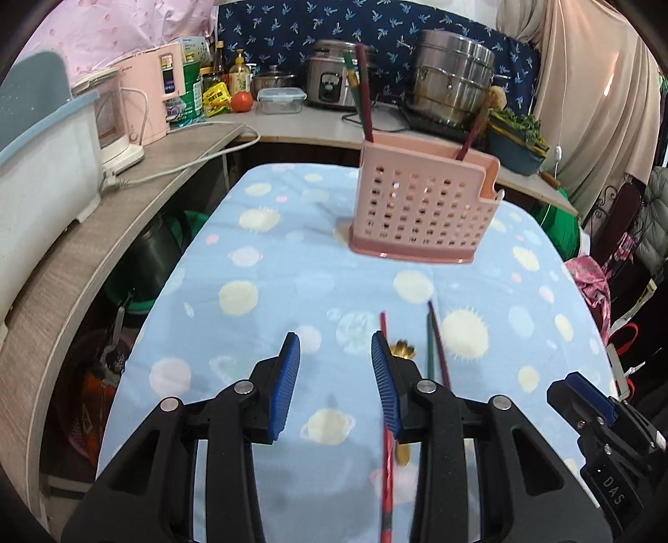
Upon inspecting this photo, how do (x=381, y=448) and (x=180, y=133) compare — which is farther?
(x=180, y=133)

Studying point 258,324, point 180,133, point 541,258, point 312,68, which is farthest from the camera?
point 312,68

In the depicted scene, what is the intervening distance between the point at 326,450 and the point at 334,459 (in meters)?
0.011

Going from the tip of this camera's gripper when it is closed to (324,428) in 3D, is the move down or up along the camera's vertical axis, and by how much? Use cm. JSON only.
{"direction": "down", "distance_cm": 9.7}

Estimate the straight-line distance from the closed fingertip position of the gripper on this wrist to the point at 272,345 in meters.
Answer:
0.126

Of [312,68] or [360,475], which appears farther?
[312,68]

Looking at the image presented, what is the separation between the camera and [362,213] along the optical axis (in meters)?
0.296

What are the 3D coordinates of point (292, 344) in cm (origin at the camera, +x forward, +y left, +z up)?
(11.0, 1.9, -3.3)

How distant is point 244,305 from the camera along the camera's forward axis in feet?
0.859

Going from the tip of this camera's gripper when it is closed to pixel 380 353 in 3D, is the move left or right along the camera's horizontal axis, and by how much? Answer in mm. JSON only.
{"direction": "right", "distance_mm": 20}

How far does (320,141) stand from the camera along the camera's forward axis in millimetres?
538

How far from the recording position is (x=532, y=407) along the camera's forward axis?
0.624ft

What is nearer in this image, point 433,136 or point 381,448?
point 381,448

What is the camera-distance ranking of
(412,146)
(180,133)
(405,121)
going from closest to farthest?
(412,146)
(180,133)
(405,121)

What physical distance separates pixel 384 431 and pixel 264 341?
5.49 inches

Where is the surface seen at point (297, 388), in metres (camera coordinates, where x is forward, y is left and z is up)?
(0.209, 0.033, -0.104)

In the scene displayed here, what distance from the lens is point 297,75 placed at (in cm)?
88.2

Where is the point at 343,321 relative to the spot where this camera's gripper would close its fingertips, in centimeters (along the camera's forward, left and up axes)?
(13.0, -0.9, -1.7)

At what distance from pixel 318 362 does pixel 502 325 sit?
0.742 ft

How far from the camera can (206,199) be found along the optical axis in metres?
0.627

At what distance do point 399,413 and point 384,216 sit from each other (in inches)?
9.86

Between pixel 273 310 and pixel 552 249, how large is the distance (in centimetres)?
55.8

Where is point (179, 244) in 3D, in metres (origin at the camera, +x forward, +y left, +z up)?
(0.557, 0.390, 0.066)

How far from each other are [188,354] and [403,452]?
21.8cm

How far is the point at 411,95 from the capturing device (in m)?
0.675

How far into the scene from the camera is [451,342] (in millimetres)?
249

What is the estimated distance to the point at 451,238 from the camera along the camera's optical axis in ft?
1.008
